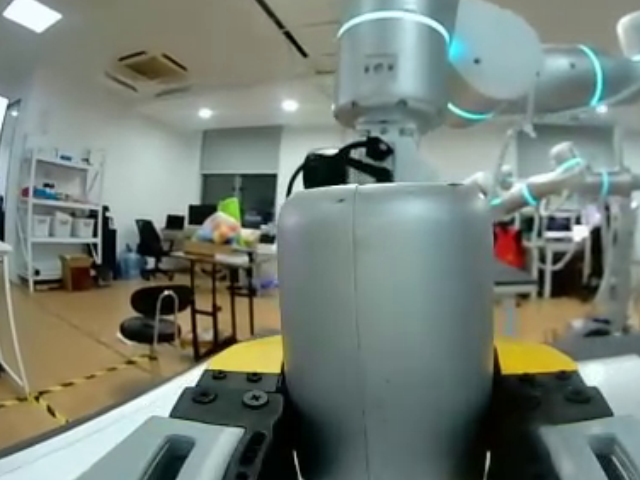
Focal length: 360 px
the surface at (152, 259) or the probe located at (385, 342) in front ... The probe located at (385, 342).
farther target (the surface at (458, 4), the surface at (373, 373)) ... The surface at (458, 4).
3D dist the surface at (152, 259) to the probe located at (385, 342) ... 577 cm.
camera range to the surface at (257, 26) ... 271 cm.
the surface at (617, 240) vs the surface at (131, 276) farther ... The surface at (131, 276).
